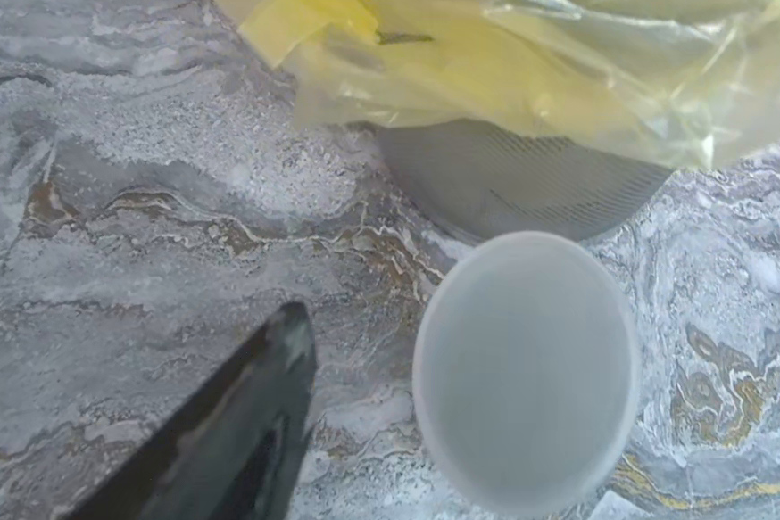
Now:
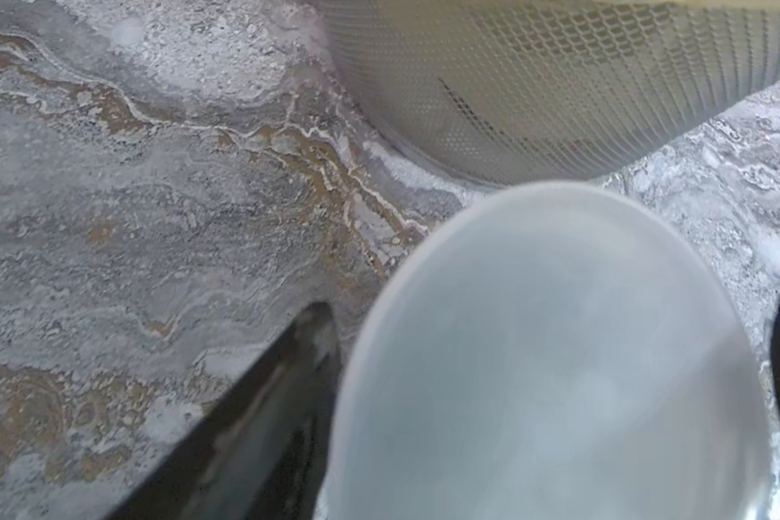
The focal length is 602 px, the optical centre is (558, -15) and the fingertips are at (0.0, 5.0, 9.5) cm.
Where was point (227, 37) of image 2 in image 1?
[309, 166]
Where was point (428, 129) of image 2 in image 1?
[470, 213]
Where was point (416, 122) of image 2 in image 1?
[459, 209]
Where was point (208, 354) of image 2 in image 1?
[327, 412]
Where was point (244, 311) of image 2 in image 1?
[349, 376]
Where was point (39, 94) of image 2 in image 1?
[182, 233]
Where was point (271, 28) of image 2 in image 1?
[341, 153]
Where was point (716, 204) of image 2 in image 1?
[712, 239]
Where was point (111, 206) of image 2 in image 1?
[243, 310]
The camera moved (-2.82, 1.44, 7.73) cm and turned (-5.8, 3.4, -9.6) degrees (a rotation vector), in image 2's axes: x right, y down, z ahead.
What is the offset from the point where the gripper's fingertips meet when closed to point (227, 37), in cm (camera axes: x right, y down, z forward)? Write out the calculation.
In image 1: (309, 166)
Lens distortion: small, but non-square pixels can throw off triangulation
Depth by eye ~ 26.2 cm
Right of the camera ~ -14.5 cm
Down from the camera ~ 2.1 cm
Offset = (right, down, depth) - fingertips = (-14.5, 2.1, 26.2) - (0.0, 5.0, 9.5) = (-14.5, -2.9, 16.7) cm
Between the fingers? no
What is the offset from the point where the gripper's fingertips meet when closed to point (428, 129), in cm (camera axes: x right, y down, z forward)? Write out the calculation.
In image 1: (470, 213)
Lens distortion: small, but non-square pixels can throw off triangulation
Depth by eye ~ 22.2 cm
Right of the camera ~ -4.8 cm
Down from the camera ~ 5.0 cm
Offset = (right, down, depth) - fingertips = (-4.8, 5.0, 22.2) - (0.0, 5.0, 9.5) = (-4.8, 0.0, 12.7) cm
Between the fingers? no
